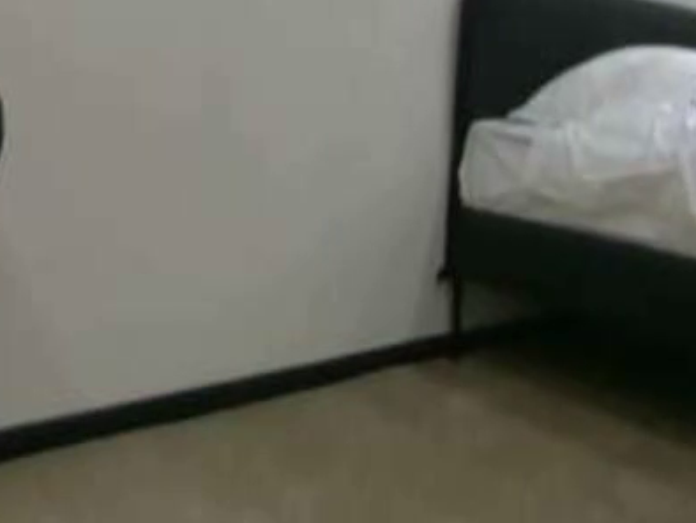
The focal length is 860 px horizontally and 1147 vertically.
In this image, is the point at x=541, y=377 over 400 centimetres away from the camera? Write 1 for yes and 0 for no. 0
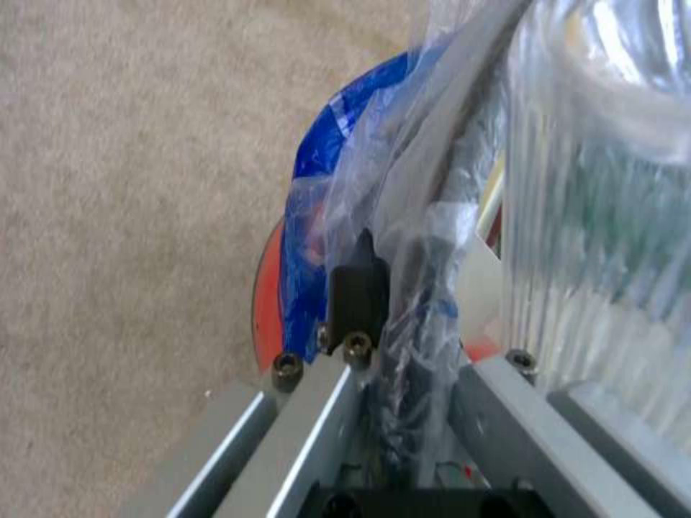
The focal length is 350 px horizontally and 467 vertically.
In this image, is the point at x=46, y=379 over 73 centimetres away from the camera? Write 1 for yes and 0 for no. 0
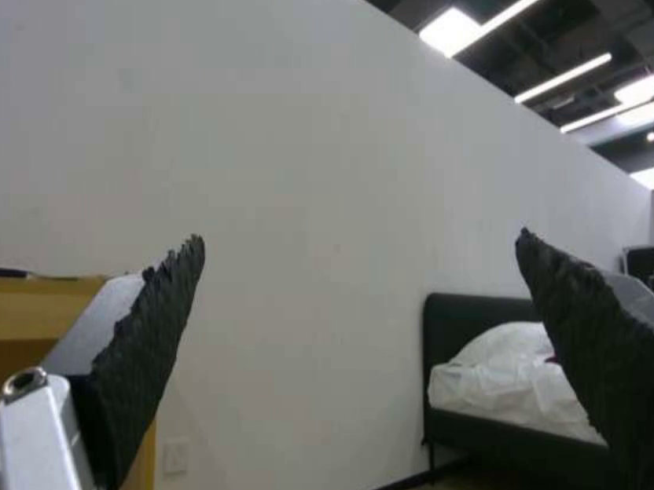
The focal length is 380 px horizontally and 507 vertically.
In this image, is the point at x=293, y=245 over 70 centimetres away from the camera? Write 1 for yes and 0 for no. 1
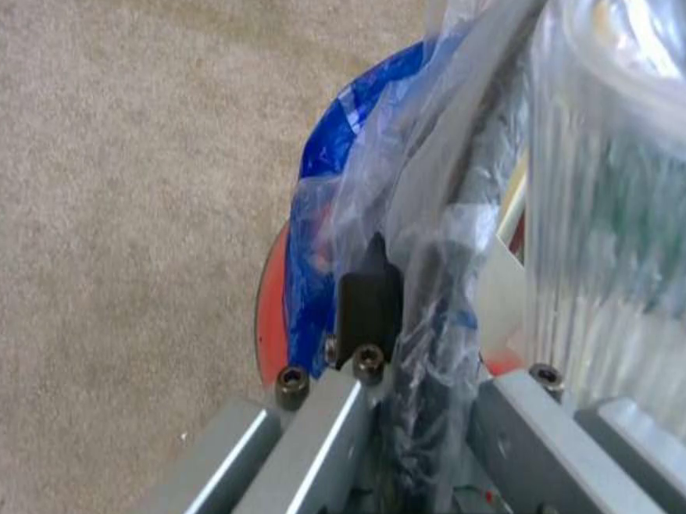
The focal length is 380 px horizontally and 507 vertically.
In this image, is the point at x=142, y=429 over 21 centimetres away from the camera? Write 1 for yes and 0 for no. 1
